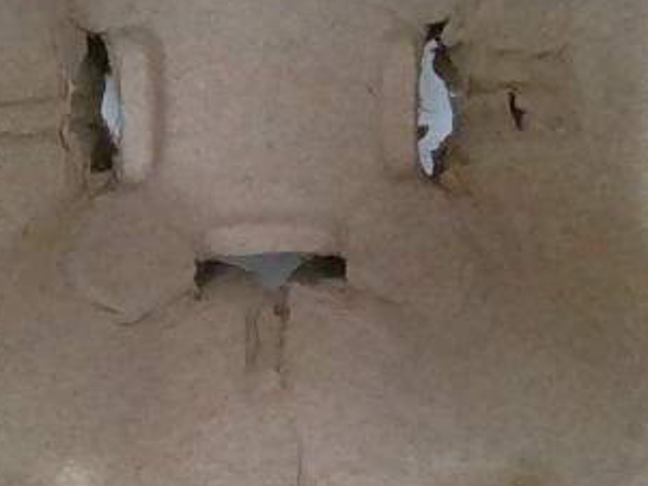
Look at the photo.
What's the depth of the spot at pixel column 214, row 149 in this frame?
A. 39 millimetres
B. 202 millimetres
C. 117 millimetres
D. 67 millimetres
C
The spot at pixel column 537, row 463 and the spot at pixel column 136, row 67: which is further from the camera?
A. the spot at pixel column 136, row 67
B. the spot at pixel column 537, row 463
A
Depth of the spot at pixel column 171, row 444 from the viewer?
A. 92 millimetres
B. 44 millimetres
A
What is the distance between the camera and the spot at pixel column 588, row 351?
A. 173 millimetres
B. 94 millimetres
B
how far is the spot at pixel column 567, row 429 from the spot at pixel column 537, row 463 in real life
5 millimetres.
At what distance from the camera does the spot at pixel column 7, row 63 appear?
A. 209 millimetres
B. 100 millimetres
B
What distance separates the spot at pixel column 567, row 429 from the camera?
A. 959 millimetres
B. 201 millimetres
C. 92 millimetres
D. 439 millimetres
C
